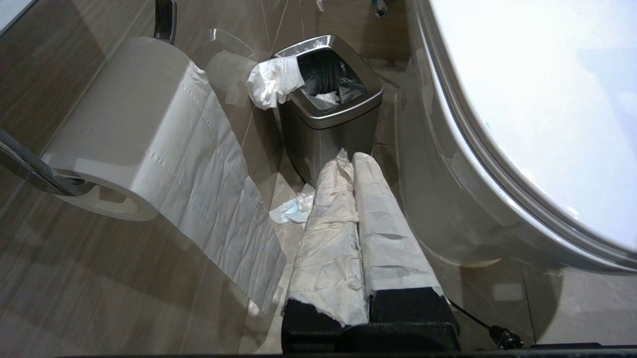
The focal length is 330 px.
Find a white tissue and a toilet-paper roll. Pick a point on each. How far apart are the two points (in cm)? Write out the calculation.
White tissue: at (275, 78), depth ≈ 63.2 cm
Toilet-paper roll: at (145, 140), depth ≈ 18.0 cm
Difference across the image ≈ 18.1 cm
Depth difference = 63.2 - 18.0 = 45.2 cm
Total distance = √(difference across the image² + depth difference²) = √(18.1² + 45.2²) = 48.7 cm
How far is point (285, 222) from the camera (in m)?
0.82
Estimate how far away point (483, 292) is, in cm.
68.0
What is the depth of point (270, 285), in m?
0.47
